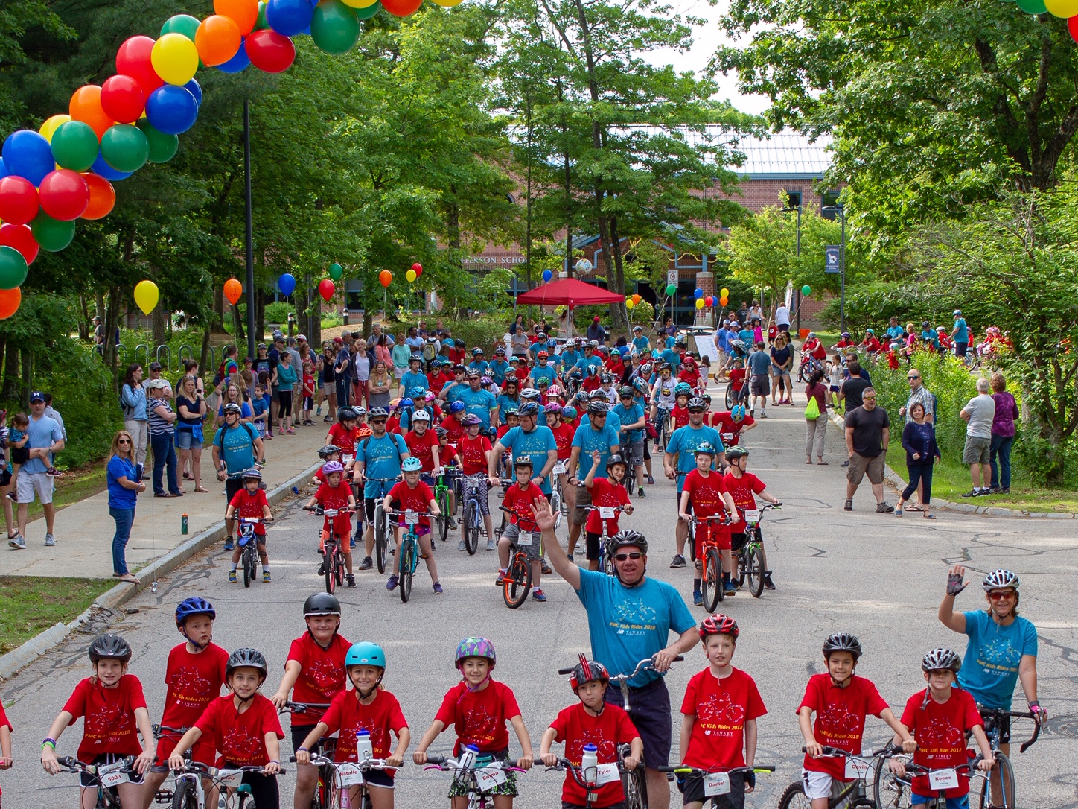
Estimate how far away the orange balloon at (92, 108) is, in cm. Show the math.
Edge pixels: (71, 96), (114, 123)
True span ≈ 32.2 cm
Span in the image = √((114 - 71)² + (123 - 96)²) = 51 px
Focal length ≈ 1430 px
Distance = focal length × true span / span in the image = 1430 × 32.2 / 51 = 902.9 cm
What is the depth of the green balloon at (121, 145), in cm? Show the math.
Edge pixels: (100, 147), (149, 147)
True span ≈ 31.1 cm
Span in the image = 149 - 100 = 49 px
Distance = focal length × true span / span in the image = 1430 × 31.1 / 49 = 907.6 cm
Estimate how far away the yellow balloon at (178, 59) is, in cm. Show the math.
Edge pixels: (175, 32), (175, 85)
True span ≈ 33.5 cm
Span in the image = 85 - 32 = 53 px
Distance = focal length × true span / span in the image = 1430 × 33.5 / 53 = 903.9 cm
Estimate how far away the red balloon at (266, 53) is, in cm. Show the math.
Edge pixels: (245, 49), (295, 49)
True span ≈ 33.3 cm
Span in the image = 295 - 245 = 50 px
Distance = focal length × true span / span in the image = 1430 × 33.3 / 50 = 952.4 cm
